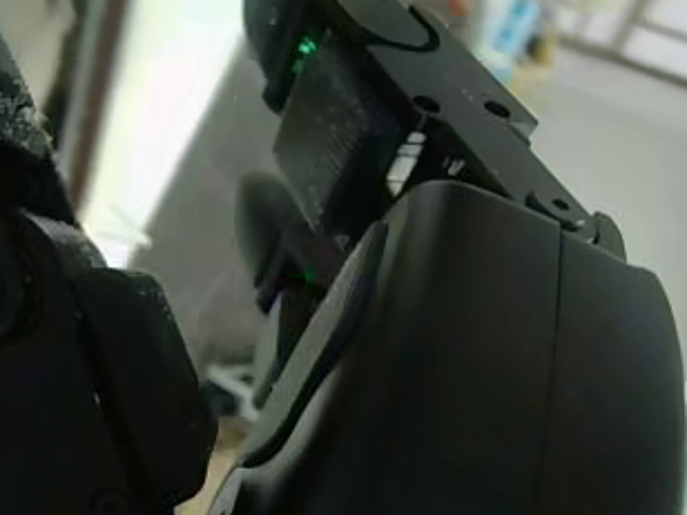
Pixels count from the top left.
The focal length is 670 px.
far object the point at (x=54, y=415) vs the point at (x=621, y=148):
the point at (x=621, y=148)
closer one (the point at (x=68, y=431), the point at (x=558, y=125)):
the point at (x=68, y=431)
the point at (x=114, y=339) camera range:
7.1 centimetres
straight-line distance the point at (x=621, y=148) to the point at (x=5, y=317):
474.3 centimetres
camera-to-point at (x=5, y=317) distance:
6.5 centimetres
